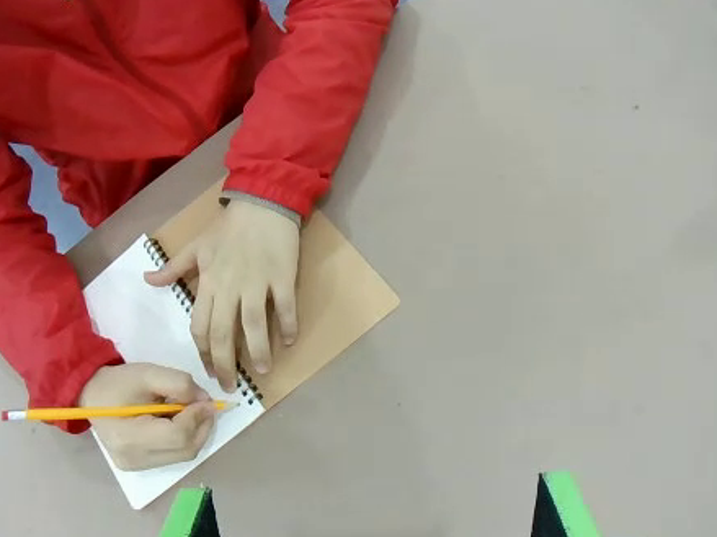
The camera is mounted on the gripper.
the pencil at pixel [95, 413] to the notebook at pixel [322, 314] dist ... 19.4 centimetres
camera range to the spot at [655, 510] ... 36.4 centimetres
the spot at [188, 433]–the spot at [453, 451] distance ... 19.4 centimetres
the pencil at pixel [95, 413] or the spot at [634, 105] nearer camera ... The pencil at pixel [95, 413]
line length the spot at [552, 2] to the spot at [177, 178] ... 42.3 centimetres
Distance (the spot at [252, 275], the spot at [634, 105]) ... 37.0 centimetres
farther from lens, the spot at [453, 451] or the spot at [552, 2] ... The spot at [552, 2]
